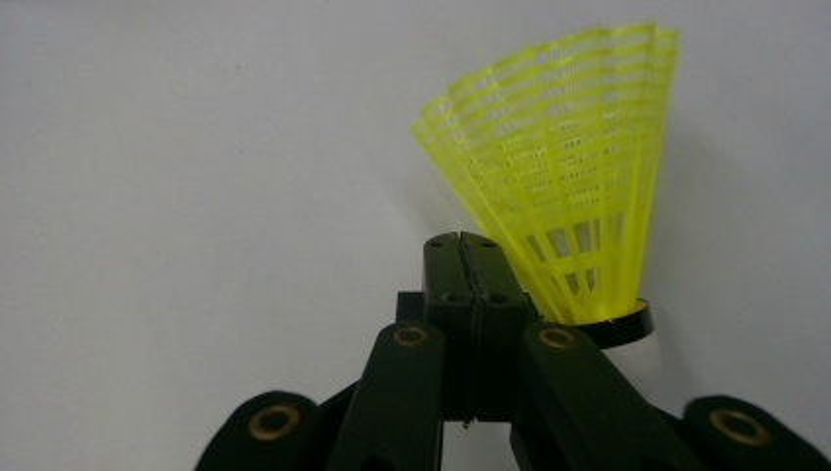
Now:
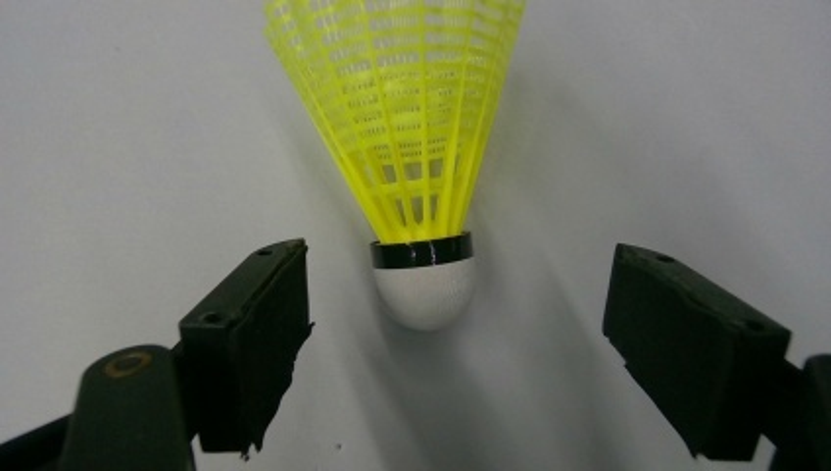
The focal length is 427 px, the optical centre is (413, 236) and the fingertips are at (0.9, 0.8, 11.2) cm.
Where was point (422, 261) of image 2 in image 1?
[612, 342]
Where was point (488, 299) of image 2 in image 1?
[677, 373]
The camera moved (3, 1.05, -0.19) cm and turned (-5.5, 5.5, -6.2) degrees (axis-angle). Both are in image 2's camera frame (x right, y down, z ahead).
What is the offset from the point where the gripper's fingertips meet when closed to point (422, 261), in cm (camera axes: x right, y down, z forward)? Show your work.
In image 1: (612, 342)
Lens distortion: small
Without the rotation = (612, 342) rotated by (5.5, -5.5, 6.2) degrees = (551, 314)
Disparity in x = 551 - 422 = 129 px
Pixels from centre = 551 - 413 = 138 px
Depth = (focal length × move right - pixels from centre × move ahead) / disparity = (427 × 3 - 138 × (-0.19)) / 129 = (1281 - (-26.22)) / 129 = 1307.22 / 129 = 10.1 cm
Right of the camera = (x - centre x) × depth / focal length = (422 - 413) × 10.1 / 427 = 0.2 cm
Down from the camera = (y - centre y) × depth / focal length = (261 - 236) × 10.1 / 427 = 0.6 cm
Offset = (right, down, depth) - fingertips = (0.2, 0.6, 10.1) - (0.9, 0.8, 11.2) = (-0.7, -0.2, -1.1) cm
Between the fingers? yes
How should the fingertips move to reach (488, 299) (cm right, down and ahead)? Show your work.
In image 1: (677, 373)
Lens distortion: small
Without the rotation = (677, 373) rotated by (5.5, -5.5, 6.2) degrees = (605, 347)
Disparity in x = 605 - 488 = 117 px
Pixels from centre = 605 - 413 = 192 px
Depth = (focal length × move right - pixels from centre × move ahead) / disparity = (427 × 3 - 192 × (-0.19)) / 117 = (1281 - (-36.48)) / 117 = 1317.48 / 117 = 11.3 cm
Right of the camera = (x - centre x) × depth / focal length = (488 - 413) × 11.3 / 427 = 2.0 cm
Down from the camera = (y - centre y) × depth / focal length = (299 - 236) × 11.3 / 427 = 1.7 cm
Offset = (right, down, depth) - fingertips = (2.0, 1.7, 11.3) - (0.9, 0.8, 11.2) = (1.1, 0.9, 0.1) cm
Between the fingers? yes
